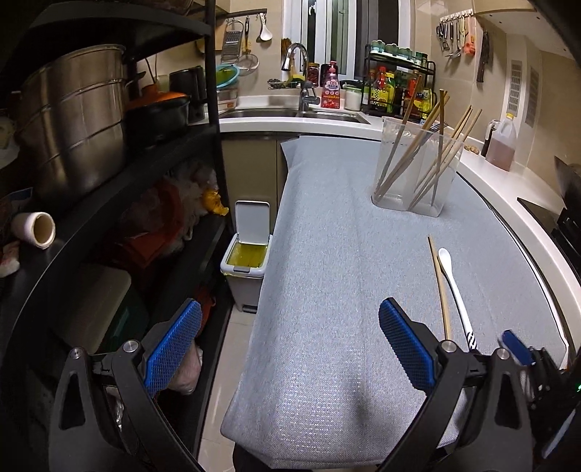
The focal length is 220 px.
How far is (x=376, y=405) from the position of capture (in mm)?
135

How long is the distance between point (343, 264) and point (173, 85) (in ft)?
3.056

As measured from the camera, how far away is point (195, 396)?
0.586m

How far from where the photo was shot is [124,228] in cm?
48.4

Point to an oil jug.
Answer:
(502, 142)

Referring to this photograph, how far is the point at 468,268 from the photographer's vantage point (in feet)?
0.835

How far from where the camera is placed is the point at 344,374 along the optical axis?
0.161 metres

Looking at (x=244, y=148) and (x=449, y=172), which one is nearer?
(x=449, y=172)

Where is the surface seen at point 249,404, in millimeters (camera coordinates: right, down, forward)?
(-35, 140, 145)

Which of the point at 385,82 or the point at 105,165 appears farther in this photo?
the point at 385,82

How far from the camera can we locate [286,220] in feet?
1.132

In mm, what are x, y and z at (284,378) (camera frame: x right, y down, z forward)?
(-6, 119, 159)

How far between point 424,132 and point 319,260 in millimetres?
254

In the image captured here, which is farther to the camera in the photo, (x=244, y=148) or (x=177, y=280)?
(x=244, y=148)

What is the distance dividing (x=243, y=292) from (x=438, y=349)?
3.072 ft

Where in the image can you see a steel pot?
[72,119]

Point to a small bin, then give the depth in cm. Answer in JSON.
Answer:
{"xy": [246, 254], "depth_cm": 95.4}

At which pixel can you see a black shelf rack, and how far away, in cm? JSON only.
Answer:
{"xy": [112, 184], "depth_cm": 32.9}

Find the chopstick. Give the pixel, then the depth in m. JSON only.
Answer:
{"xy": [439, 283], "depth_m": 0.235}

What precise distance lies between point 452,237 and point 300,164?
366 millimetres

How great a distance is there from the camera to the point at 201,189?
2.733 feet

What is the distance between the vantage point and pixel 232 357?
33.79 inches

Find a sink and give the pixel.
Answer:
(290, 113)
